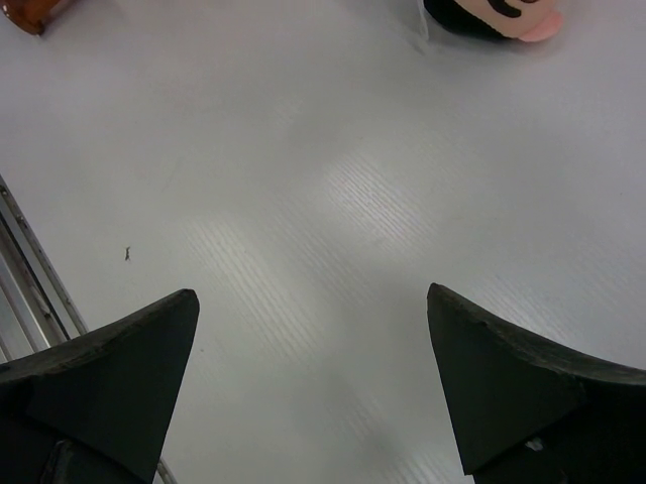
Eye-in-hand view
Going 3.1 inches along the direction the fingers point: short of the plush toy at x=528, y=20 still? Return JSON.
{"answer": true}
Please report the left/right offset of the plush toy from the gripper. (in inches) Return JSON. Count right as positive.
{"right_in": 5.4}
